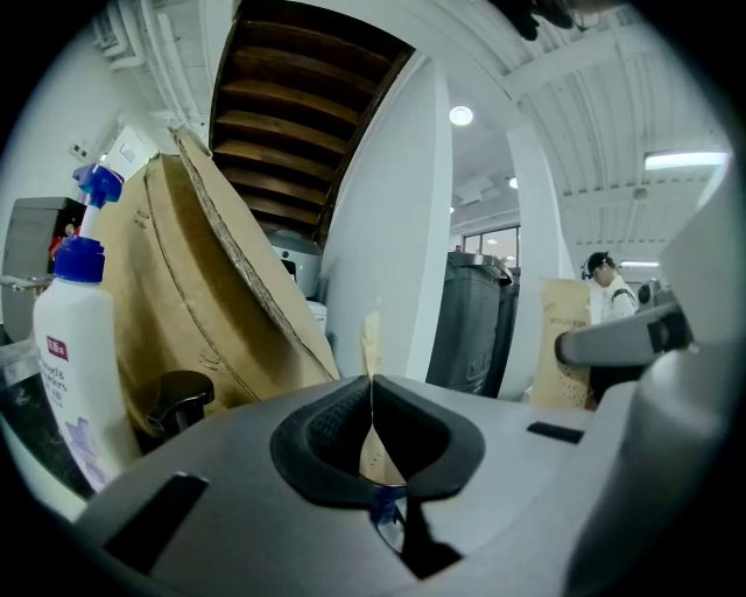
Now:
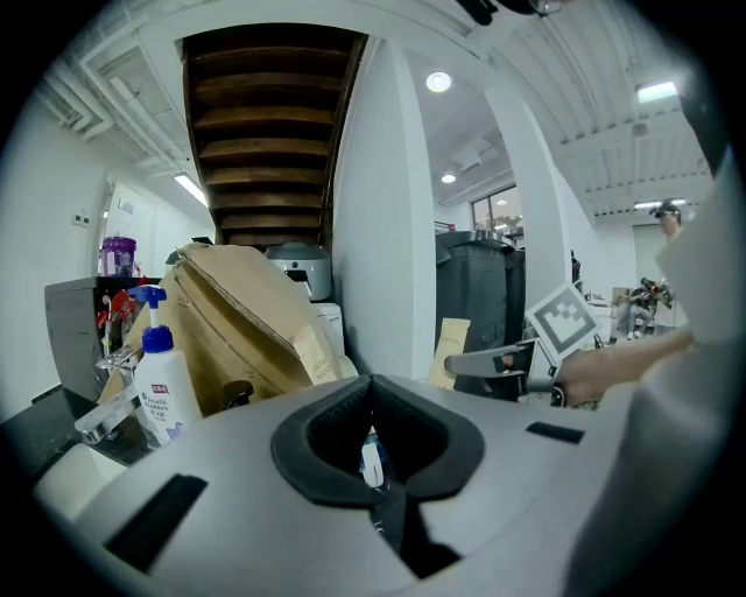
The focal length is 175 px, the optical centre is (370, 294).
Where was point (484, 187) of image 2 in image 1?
[479, 223]
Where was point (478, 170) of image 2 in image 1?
[477, 207]
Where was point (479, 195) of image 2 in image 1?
[473, 230]
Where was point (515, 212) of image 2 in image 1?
[504, 253]
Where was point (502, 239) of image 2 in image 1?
[505, 270]
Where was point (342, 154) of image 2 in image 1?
[356, 158]
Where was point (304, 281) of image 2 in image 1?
[292, 274]
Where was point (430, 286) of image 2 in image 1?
[436, 300]
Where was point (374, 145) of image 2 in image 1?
[397, 152]
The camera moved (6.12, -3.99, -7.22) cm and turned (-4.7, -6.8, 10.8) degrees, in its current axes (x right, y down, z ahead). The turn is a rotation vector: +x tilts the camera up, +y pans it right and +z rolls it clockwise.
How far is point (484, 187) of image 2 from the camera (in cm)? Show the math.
Same point in image 1: (479, 223)
Lens distortion: too large to triangulate
Depth ≈ 454.9 cm
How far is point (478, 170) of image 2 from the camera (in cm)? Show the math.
Same point in image 1: (477, 207)
Lens distortion: too large to triangulate
Depth ≈ 418.4 cm
